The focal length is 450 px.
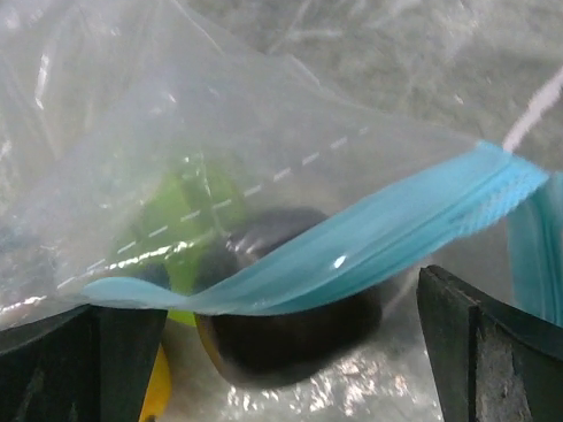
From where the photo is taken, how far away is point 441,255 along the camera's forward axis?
15.7cm

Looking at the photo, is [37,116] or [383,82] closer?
[383,82]

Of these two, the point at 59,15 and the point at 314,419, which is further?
the point at 59,15

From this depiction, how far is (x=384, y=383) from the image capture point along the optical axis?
168 millimetres

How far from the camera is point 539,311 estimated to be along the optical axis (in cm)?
13.7

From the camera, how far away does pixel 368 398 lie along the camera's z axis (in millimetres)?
172

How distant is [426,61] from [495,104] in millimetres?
31

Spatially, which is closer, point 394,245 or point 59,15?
point 394,245

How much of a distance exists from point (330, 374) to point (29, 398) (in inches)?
4.99

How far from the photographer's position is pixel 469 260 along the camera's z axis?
15.2cm

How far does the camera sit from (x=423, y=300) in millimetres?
139

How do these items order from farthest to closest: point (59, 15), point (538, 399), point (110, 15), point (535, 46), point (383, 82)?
point (59, 15)
point (110, 15)
point (383, 82)
point (535, 46)
point (538, 399)

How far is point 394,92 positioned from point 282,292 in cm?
9.3

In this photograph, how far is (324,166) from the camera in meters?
0.183

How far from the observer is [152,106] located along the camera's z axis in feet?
0.823

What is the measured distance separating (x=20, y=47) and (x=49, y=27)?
1.75 inches

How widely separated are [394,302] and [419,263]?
0.71 inches

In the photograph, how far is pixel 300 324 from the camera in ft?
0.499

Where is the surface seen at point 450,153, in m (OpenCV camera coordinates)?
(0.060, -0.020, 0.157)

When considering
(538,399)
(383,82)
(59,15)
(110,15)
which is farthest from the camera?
(59,15)

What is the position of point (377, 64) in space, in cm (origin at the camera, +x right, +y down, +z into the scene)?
(3.8, -5.7, 17.7)

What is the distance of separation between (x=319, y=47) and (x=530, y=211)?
108 mm

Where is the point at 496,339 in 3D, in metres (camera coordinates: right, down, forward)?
(0.042, 0.025, 0.085)
